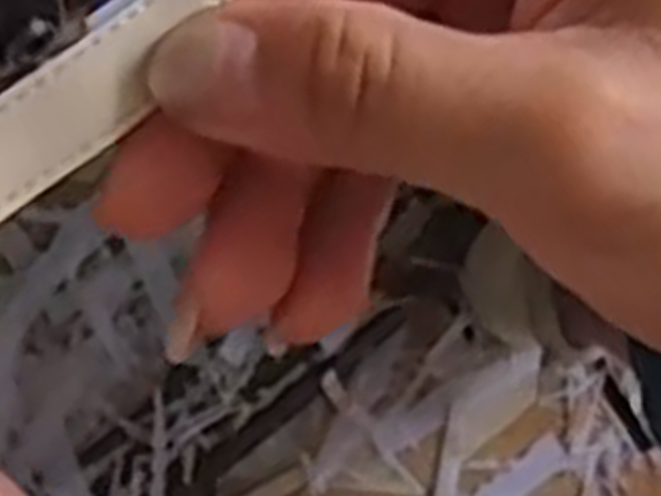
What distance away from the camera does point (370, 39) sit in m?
0.18

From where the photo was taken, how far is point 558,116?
0.580 ft

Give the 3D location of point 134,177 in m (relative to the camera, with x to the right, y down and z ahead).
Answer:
(-0.026, -0.009, 0.197)

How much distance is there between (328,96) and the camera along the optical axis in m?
0.18

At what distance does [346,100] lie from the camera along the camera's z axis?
0.18m

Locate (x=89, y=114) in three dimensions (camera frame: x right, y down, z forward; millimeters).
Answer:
(-31, -17, 193)

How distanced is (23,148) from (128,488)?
0.83m

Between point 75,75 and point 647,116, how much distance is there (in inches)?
2.89

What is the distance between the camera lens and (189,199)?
200 mm

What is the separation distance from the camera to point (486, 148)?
0.593 feet

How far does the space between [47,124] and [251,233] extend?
0.107 feet

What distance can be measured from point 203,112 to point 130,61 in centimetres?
1.2

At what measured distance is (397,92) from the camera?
18.2 centimetres

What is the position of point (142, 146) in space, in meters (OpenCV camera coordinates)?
(-0.025, -0.013, 0.197)

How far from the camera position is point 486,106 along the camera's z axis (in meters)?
0.18

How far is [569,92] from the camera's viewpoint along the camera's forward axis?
0.18m
